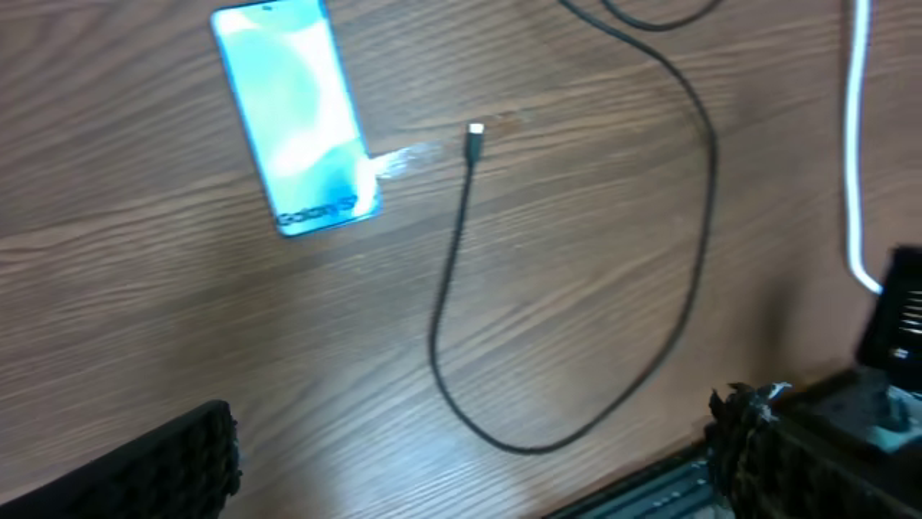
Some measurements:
- end effector lateral offset to the phone at (274, 35): Left by 5 inches
- forward reach from fingertips to the phone at (274, 35): 11 inches
- wrist image vertical delta from the tool axis to the phone at (274, 35): Up by 3 inches
